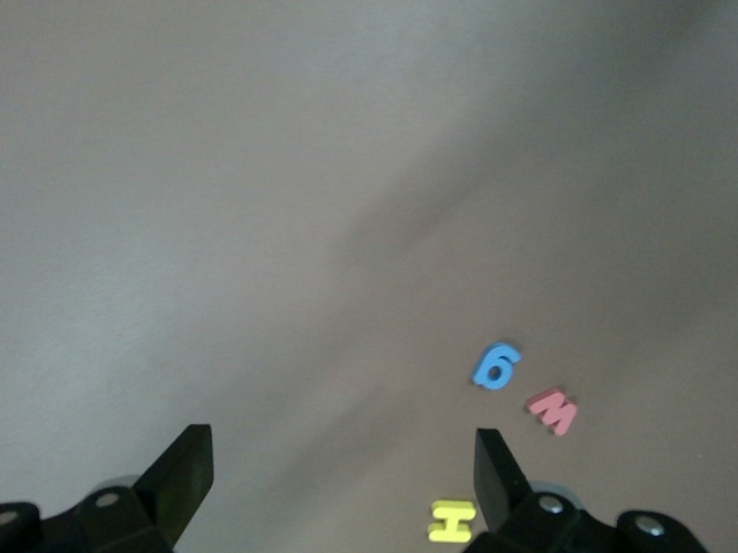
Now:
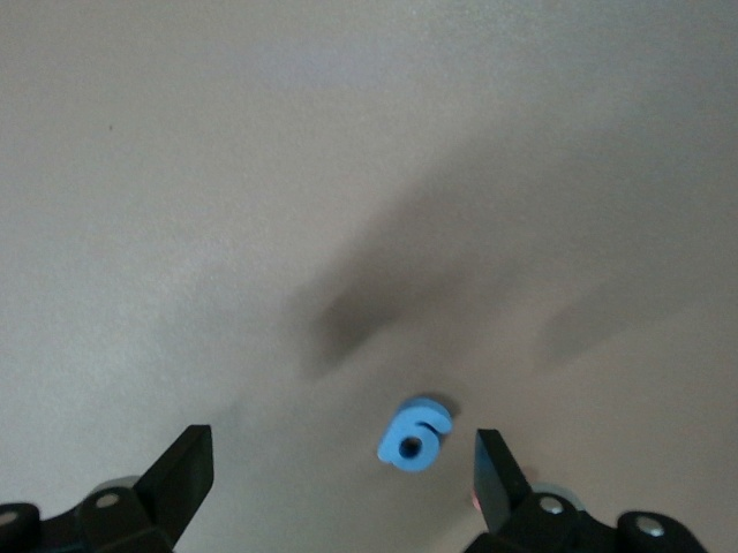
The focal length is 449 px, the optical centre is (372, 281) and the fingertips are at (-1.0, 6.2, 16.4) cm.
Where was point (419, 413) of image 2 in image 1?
[501, 350]
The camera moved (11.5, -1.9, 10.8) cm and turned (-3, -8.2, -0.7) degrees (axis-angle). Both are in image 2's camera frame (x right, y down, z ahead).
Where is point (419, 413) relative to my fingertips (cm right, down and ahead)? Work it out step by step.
In image 1: (501, 350)
Lens distortion: small
With the camera's turn undone = (501, 350) rotated by (3, 8.2, 0.7) degrees = (572, 331)
Shift in x = 572 - 419 = 153 px
Pixels from centre = 572 - 372 = 200 px
Depth = (focal length · move right - pixels from centre · move ahead) / shift = (449 · 11.5 - 200 · 10.8) / 153 = (5163.5 - 2160) / 153 = 3003.5 / 153 = 19.6 cm
Right of the camera = (x - centre x) · depth / focal length = (419 - 372) · 19.6 / 449 = 2.1 cm
Down from the camera = (y - centre y) · depth / focal length = (413 - 281) · 19.6 / 449 = 5.8 cm
From the fingertips = (right, down, depth) - fingertips = (2.1, 5.8, 19.6) - (-1.0, 6.2, 16.4) = (3.1, -0.4, 3.2) cm
Would the fingertips close on that exact spot? no
